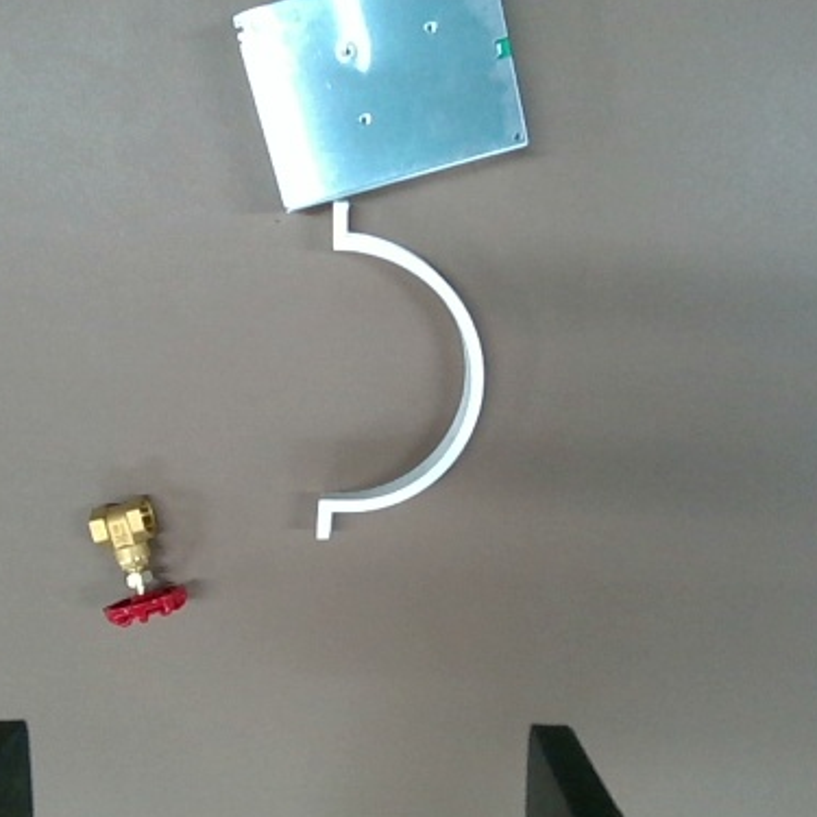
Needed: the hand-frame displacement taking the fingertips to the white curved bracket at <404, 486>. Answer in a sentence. The move that takes the tool tip to the white curved bracket at <404, 486>, in its own frame, is 53 millimetres right, 11 millimetres up and 343 millimetres forward.
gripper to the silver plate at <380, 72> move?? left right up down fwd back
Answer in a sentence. In gripper coordinates, the offset from the fingertips to the silver plate at <380, 72> is 34 millimetres right, 229 millimetres up and 278 millimetres forward.
